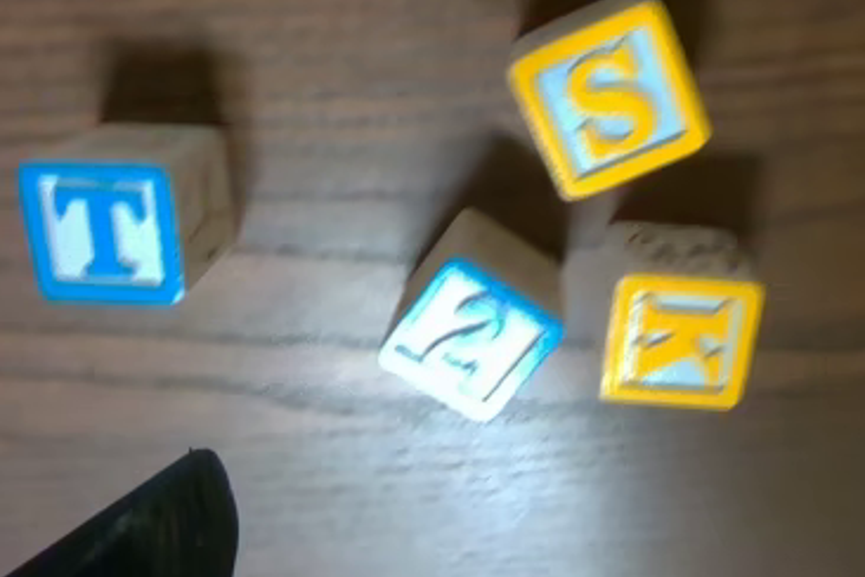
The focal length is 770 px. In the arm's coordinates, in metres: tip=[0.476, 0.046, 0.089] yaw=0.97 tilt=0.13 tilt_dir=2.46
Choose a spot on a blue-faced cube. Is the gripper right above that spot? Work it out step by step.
Blue-faced cube: pixel (478, 332)
Where the gripper would land: (539, 263)
Offset right in the image ≈ -0.013 m
Offset up in the image ≈ -0.010 m
Image right, in the arm's axes = (cos(yaw), sin(yaw)) = (cos(0.97), sin(0.97)) = (0.565, 0.825)
Image up, in the arm's axes = (-sin(yaw), cos(yaw)) = (-0.825, 0.565)
Move = offset right × image right + offset up × image up = -0.013 × (0.565, 0.825) + (-0.010) × (-0.825, 0.565) = (0.001, -0.016) m
Goal = tip + move = (0.476, 0.046) + (0.001, -0.016) = (0.477, 0.030) m
Distance to move = √(0.001² + (-0.016)²) = 0.016 m
Lined up (within 0.02 m)? 0.016 < 0.02, so yes
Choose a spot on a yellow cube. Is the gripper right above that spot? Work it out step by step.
Yellow cube: pixel (686, 294)
Where the gripper would land: (539, 263)
Offset right in the image ≈ 0.031 m
Offset up in the image ≈ -0.002 m
Image right, in the arm's axes = (cos(yaw), sin(yaw)) = (cos(0.97), sin(0.97)) = (0.565, 0.825)
Image up, in the arm's axes = (-sin(yaw), cos(yaw)) = (-0.825, 0.565)
Move = offset right × image right + offset up × image up = 0.031 × (0.565, 0.825) + (-0.002) × (-0.825, 0.565) = (0.019, 0.024) m
Goal = tip + move = (0.476, 0.046) + (0.019, 0.024) = (0.495, 0.070) m
Distance to move = √(0.019² + 0.024²) = 0.031 m
Lined up (within 0.02 m)? 0.031 ≥ 0.02, so no
